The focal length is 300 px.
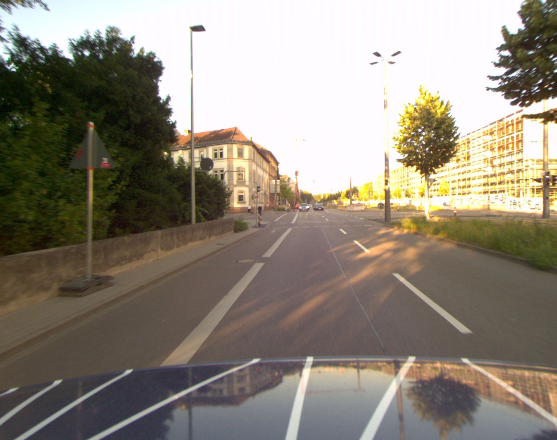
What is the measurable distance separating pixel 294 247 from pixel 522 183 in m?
68.5

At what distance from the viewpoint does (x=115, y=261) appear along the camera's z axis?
7034mm

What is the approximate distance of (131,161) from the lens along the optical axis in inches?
380

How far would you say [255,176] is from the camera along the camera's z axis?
56.4 m

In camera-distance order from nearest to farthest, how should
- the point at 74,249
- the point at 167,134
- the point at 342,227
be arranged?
the point at 74,249 → the point at 167,134 → the point at 342,227

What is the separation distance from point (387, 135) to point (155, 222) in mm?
17358

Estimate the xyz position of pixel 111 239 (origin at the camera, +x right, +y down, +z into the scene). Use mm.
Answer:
(-5126, 573, 10124)

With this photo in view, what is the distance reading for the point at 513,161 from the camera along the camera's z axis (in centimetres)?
6051

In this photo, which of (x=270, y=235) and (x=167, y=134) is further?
(x=270, y=235)

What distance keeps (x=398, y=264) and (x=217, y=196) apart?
11.0m

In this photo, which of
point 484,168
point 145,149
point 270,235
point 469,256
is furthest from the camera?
point 484,168

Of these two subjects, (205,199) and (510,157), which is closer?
(205,199)

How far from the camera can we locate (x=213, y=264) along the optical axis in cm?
921

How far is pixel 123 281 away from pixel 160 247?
1.96 metres

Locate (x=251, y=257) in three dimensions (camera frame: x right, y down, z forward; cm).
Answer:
(-80, 121, 1006)

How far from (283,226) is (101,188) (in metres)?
16.1

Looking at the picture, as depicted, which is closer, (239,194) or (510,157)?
(239,194)

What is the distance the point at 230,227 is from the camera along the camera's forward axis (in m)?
16.3

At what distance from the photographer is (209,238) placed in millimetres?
12958

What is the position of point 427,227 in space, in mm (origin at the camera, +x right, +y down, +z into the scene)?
(7431, 387, 14192)

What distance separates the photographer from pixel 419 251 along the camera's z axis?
942 centimetres

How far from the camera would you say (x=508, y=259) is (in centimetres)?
693

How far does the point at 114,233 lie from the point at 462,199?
7816 cm
